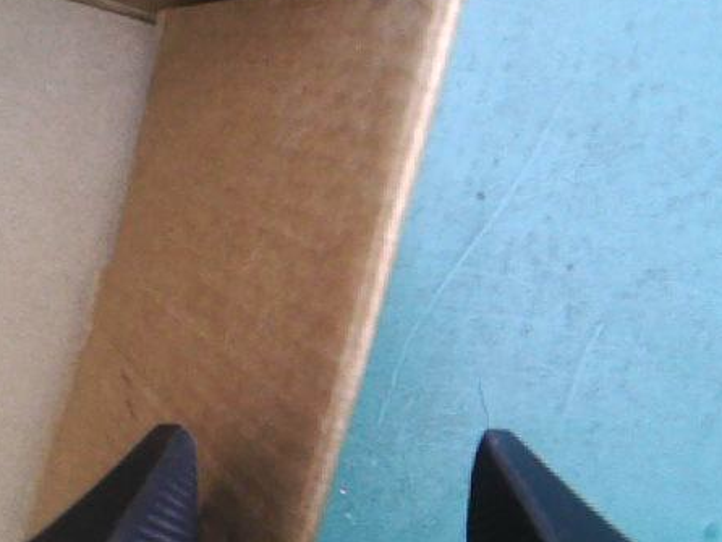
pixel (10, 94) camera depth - 19.3 centimeters
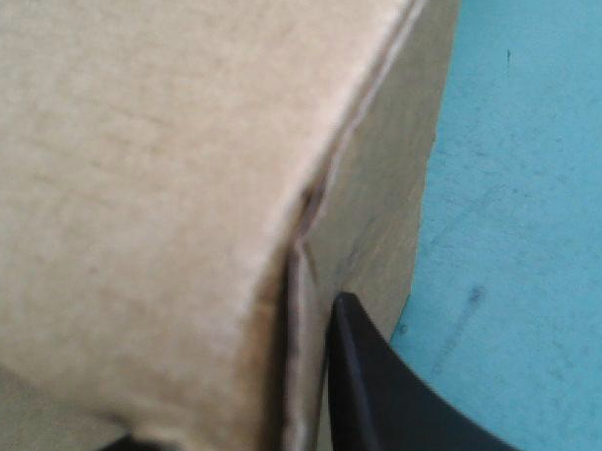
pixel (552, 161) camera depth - 24.7 centimeters
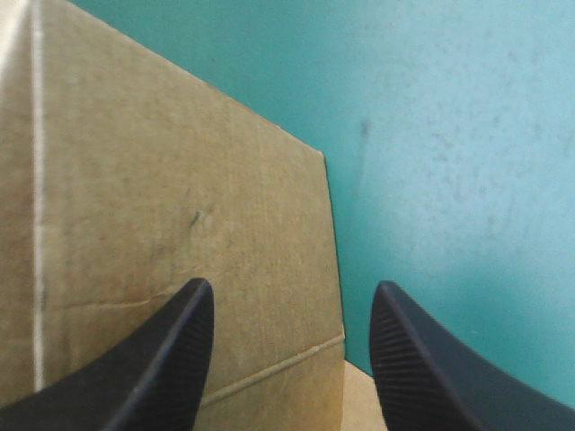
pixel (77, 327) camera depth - 9.8 centimeters
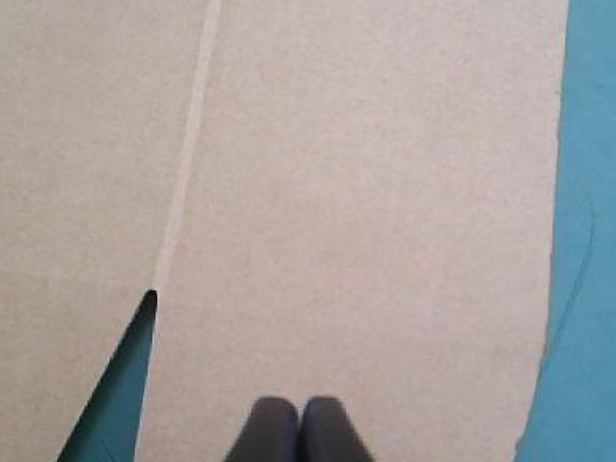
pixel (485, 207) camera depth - 21.6 centimeters
